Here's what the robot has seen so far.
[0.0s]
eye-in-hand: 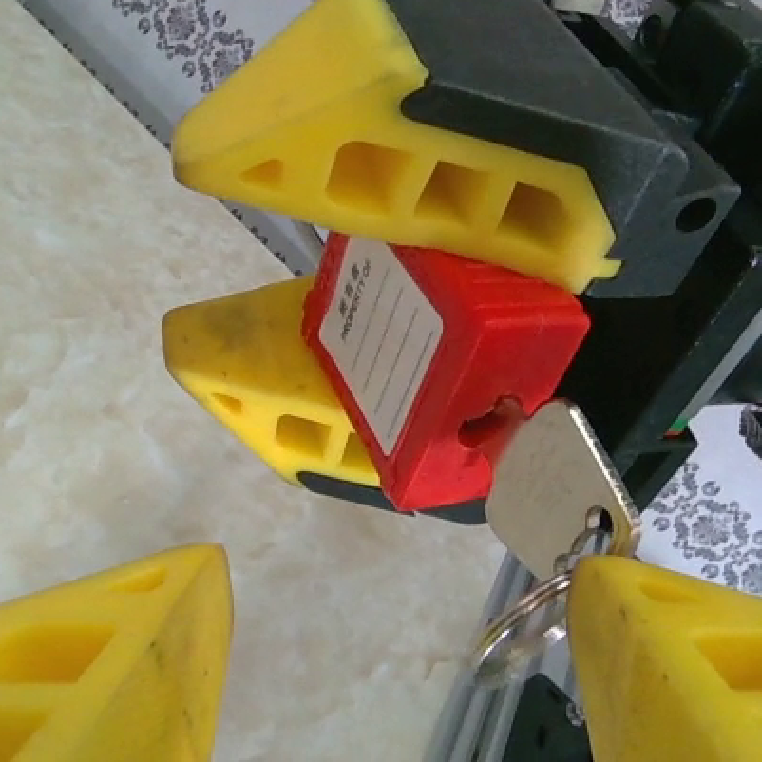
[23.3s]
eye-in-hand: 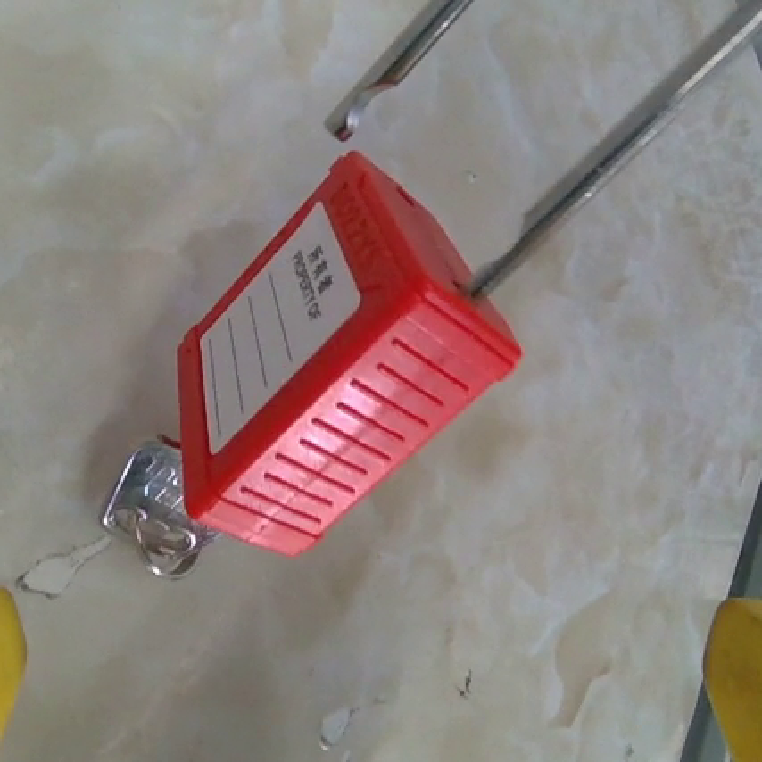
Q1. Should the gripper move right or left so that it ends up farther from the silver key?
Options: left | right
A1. right

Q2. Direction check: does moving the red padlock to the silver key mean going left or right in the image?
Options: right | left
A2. left

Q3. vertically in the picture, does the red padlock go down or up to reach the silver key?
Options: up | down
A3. down

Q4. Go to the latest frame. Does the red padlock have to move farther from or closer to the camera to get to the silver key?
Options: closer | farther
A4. farther

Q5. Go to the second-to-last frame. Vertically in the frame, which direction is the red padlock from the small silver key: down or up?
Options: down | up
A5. up

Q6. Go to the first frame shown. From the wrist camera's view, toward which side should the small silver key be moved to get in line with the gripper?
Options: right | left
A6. left

